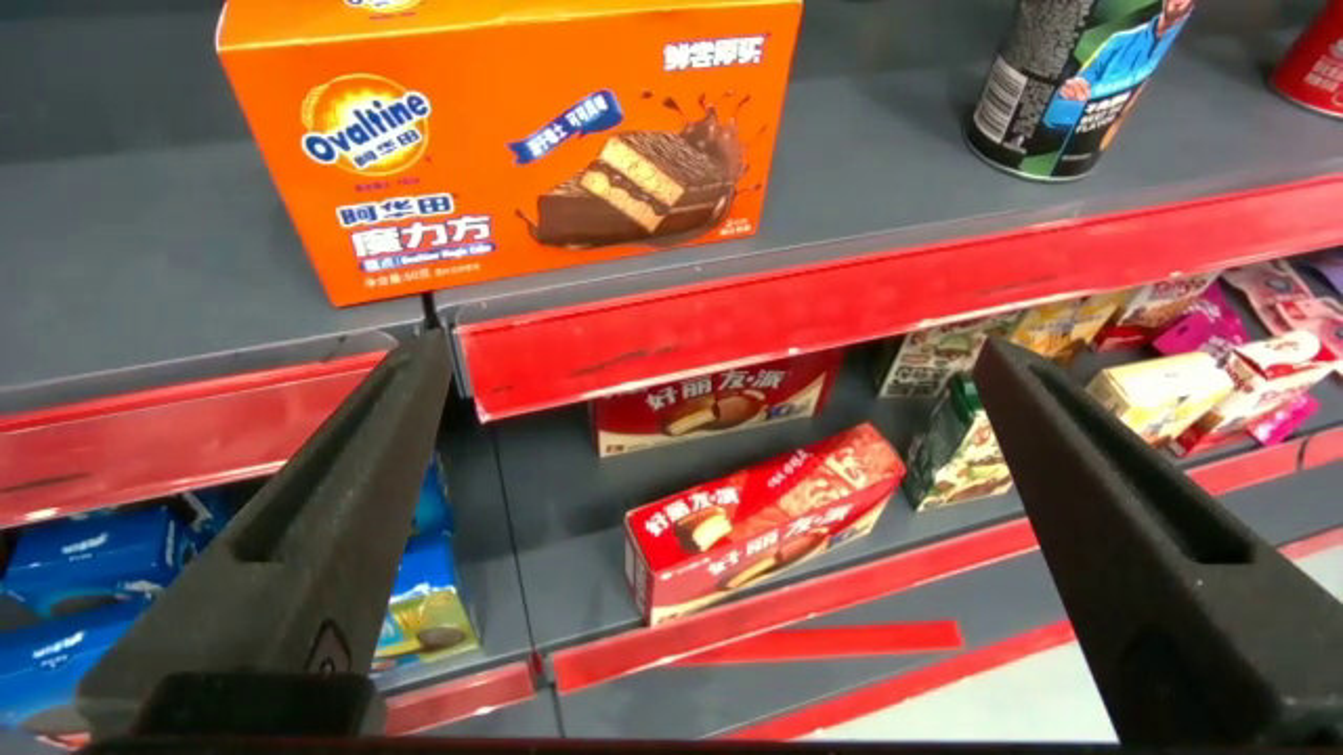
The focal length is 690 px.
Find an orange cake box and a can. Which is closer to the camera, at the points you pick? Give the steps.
Orange cake box: at (506, 137), depth ≈ 23.8 cm
Can: at (1083, 51), depth ≈ 29.7 cm
Depths: 23.8 < 29.7
Closer: orange cake box
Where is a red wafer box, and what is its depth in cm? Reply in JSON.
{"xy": [739, 527], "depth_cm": 56.1}
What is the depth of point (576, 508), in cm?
68.0
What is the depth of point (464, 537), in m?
0.655
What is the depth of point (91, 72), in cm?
36.4
